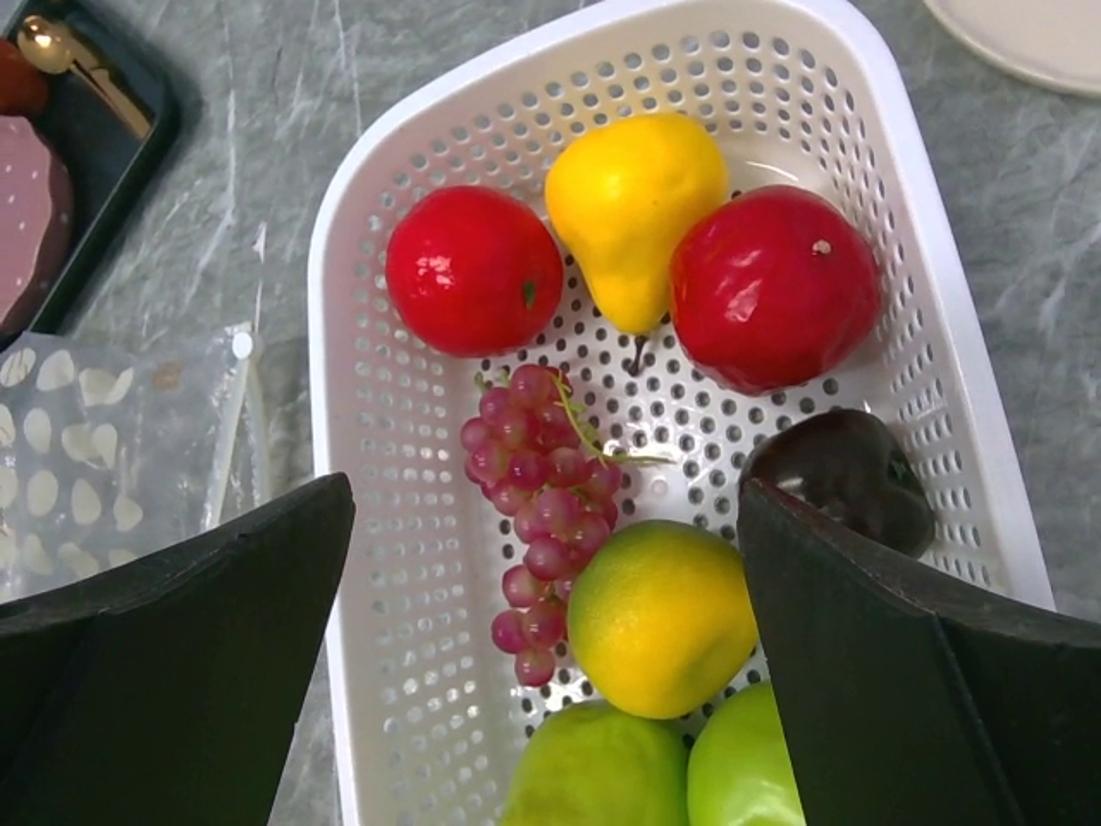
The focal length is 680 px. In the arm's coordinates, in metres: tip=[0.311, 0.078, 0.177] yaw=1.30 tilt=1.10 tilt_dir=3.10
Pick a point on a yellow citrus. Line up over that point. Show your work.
Yellow citrus: at (663, 620)
Spot straight below the gripper: (710, 511)
Offset right in the image ~ -0.002 m
Offset up in the image ~ -0.038 m
Image right, in the arm's axes = (cos(yaw), sin(yaw)) = (cos(1.30), sin(1.30)) = (0.267, 0.964)
Image up, in the arm's axes = (-sin(yaw), cos(yaw)) = (-0.964, 0.267)
Move = offset right * image right + offset up * image up = -0.002 * (0.267, 0.964) + (-0.038) * (-0.964, 0.267) = (0.036, -0.012) m
Target = tip + move = (0.311, 0.078) + (0.036, -0.012) = (0.347, 0.066) m
Length of the move = sqrt(0.036**2 + (-0.012)**2) = 0.038 m
Lined up to begin with (within 0.02 m)? 0.038 >= 0.02, so no
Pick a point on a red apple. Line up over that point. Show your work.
Red apple: at (473, 271)
Spot straight below the gripper: (710, 511)
Offset right in the image ~ -0.079 m
Offset up in the image ~ 0.097 m
Image right, in the arm's axes = (cos(yaw), sin(yaw)) = (cos(1.30), sin(1.30)) = (0.267, 0.964)
Image up, in the arm's axes = (-sin(yaw), cos(yaw)) = (-0.964, 0.267)
Move = offset right * image right + offset up * image up = -0.079 * (0.267, 0.964) + 0.097 * (-0.964, 0.267) = (-0.115, -0.050) m
Target = tip + move = (0.311, 0.078) + (-0.115, -0.050) = (0.196, 0.028) m
Length of the move = sqrt((-0.115)**2 + (-0.050)**2) = 0.125 m
Lined up to begin with (within 0.02 m)? 0.125 >= 0.02, so no
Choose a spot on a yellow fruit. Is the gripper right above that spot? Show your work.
Yellow fruit: at (633, 203)
Spot straight below the gripper: (710, 511)
Offset right in the image ~ -0.012 m
Offset up in the image ~ 0.118 m
Image right, in the arm's axes = (cos(yaw), sin(yaw)) = (cos(1.30), sin(1.30)) = (0.267, 0.964)
Image up, in the arm's axes = (-sin(yaw), cos(yaw)) = (-0.964, 0.267)
Move = offset right * image right + offset up * image up = -0.012 * (0.267, 0.964) + 0.118 * (-0.964, 0.267) = (-0.117, 0.020) m
Target = tip + move = (0.311, 0.078) + (-0.117, 0.020) = (0.194, 0.098) m
Length of the move = sqrt((-0.117)**2 + 0.020**2) = 0.119 m
Lined up (within 0.02 m)? 0.119 >= 0.02, so no
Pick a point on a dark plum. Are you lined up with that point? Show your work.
Dark plum: at (847, 474)
Spot straight below the gripper: (710, 511)
Offset right in the image ~ 0.058 m
Offset up in the image ~ 0.010 m
Image right, in the arm's axes = (cos(yaw), sin(yaw)) = (cos(1.30), sin(1.30)) = (0.267, 0.964)
Image up, in the arm's axes = (-sin(yaw), cos(yaw)) = (-0.964, 0.267)
Move = offset right * image right + offset up * image up = 0.058 * (0.267, 0.964) + 0.010 * (-0.964, 0.267) = (0.006, 0.059) m
Target = tip + move = (0.311, 0.078) + (0.006, 0.059) = (0.317, 0.137) m
Length of the move = sqrt(0.006**2 + 0.059**2) = 0.059 m
Lined up (within 0.02 m)? 0.059 >= 0.02, so no
